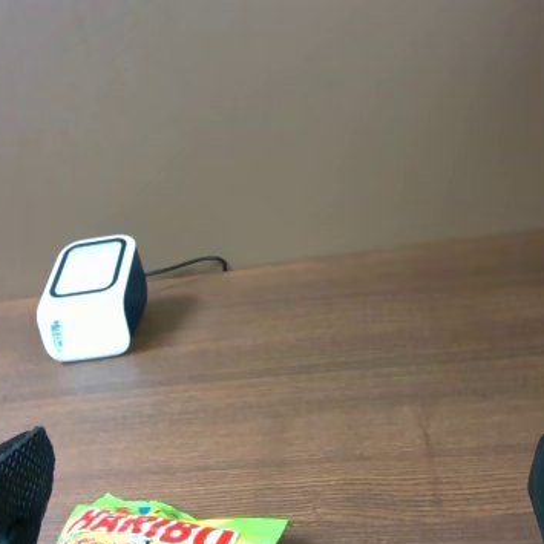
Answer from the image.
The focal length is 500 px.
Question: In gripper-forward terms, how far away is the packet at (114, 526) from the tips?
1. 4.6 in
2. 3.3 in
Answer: 1

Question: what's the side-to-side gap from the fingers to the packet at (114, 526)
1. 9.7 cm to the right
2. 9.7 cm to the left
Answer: 2

